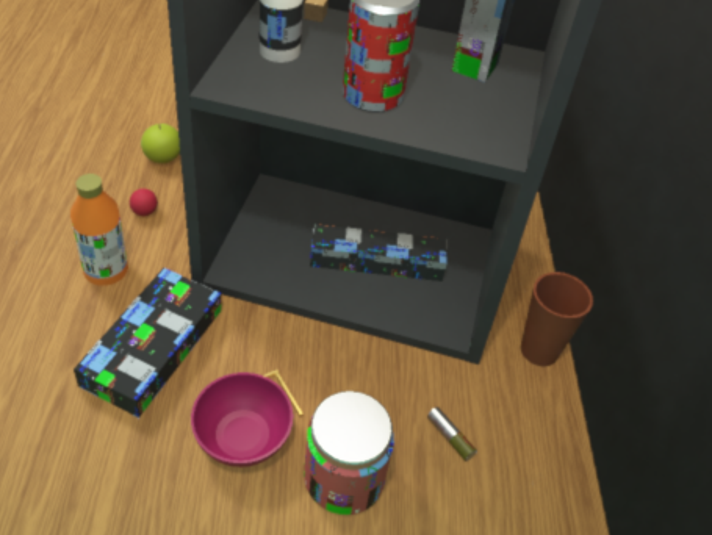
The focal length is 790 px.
the point at x=161, y=105 distance from the can at x=379, y=43: 25 inches
viewer distance to the box at x=149, y=341: 37 inches
the bottle at x=97, y=232 depth from viewpoint: 38 inches
the can at x=379, y=43 distance from viewpoint: 29 inches
